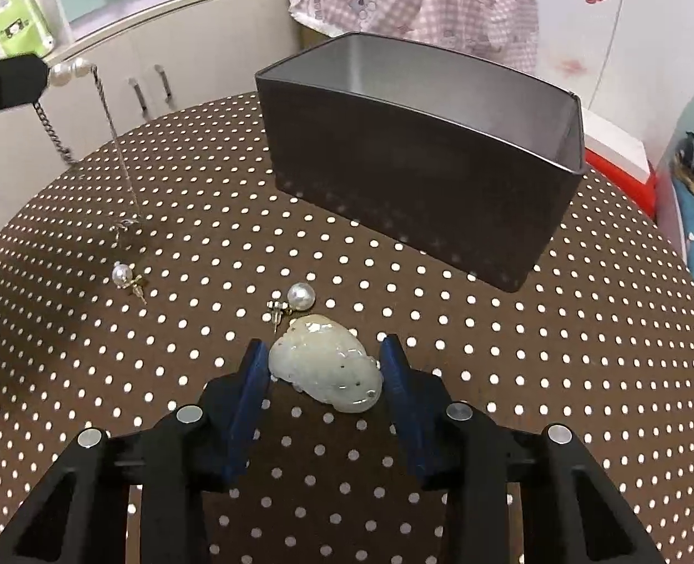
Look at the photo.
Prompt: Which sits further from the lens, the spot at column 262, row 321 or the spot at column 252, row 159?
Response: spot at column 252, row 159

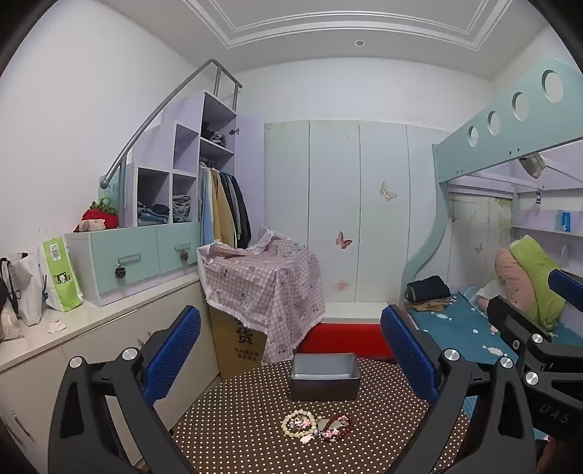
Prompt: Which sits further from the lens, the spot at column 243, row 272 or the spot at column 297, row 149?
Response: spot at column 297, row 149

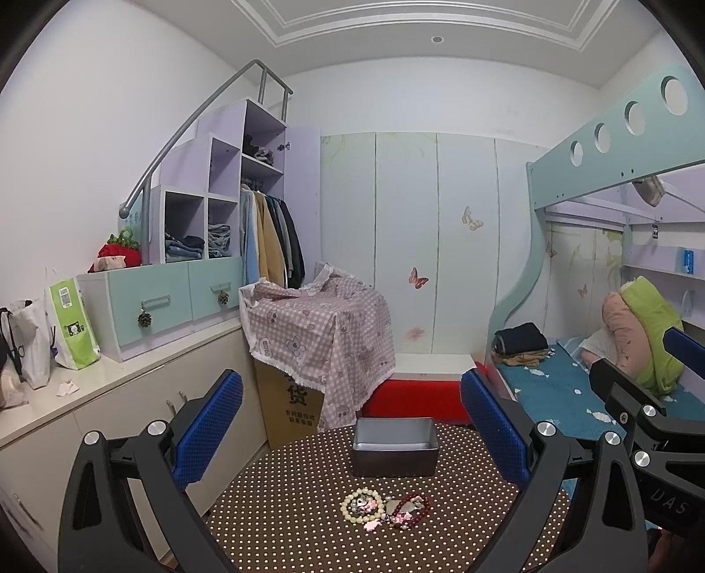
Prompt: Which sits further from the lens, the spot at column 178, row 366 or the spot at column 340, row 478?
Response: spot at column 178, row 366

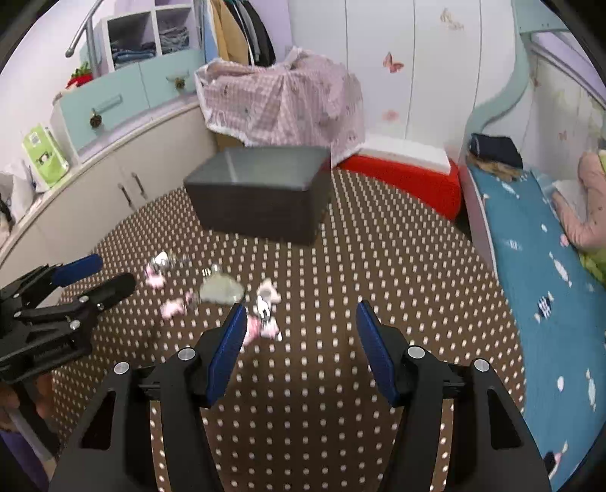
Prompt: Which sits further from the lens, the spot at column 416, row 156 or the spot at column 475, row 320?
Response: spot at column 416, row 156

